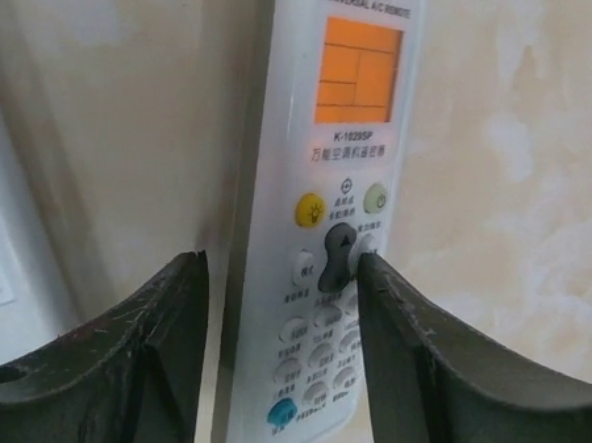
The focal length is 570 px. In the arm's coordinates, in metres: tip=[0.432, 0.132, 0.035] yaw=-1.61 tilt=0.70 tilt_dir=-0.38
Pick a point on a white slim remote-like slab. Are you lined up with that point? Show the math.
White slim remote-like slab: pixel (342, 24)
Spot straight below the gripper: (279, 263)
Offset right in the picture ~ 0.010 m
Offset up in the picture ~ 0.059 m
Picture right, in the arm's axes = (cos(yaw), sin(yaw)) = (cos(-1.61), sin(-1.61)) = (-0.039, -0.999)
Picture up, in the arm's axes = (-sin(yaw), cos(yaw)) = (0.999, -0.039)
Move = offset right * picture right + offset up * picture up = 0.010 * (-0.039, -0.999) + 0.059 * (0.999, -0.039) = (0.059, -0.012) m
Target = tip + move = (0.432, 0.132) + (0.059, -0.012) = (0.491, 0.120) m
Length of the move = sqrt(0.059**2 + (-0.012)**2) = 0.060 m
Lined up (within 0.02 m)? 0.060 >= 0.02, so no
